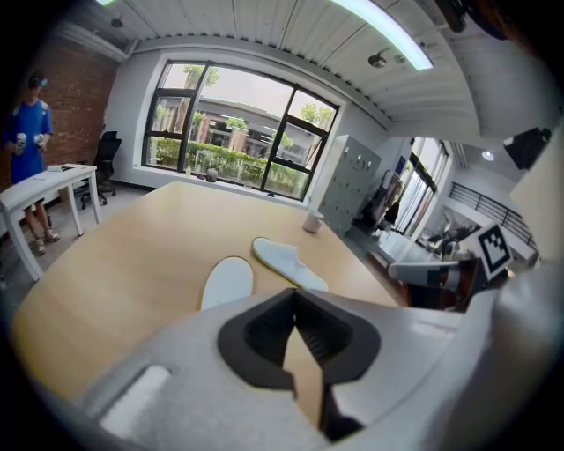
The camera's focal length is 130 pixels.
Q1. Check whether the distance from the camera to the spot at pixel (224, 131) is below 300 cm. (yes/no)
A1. yes

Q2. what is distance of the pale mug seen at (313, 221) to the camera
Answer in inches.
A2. Depth: 24.7 in.

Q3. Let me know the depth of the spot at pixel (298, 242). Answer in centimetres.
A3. 52.7 cm, roughly.

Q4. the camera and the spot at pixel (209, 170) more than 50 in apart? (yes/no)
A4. yes

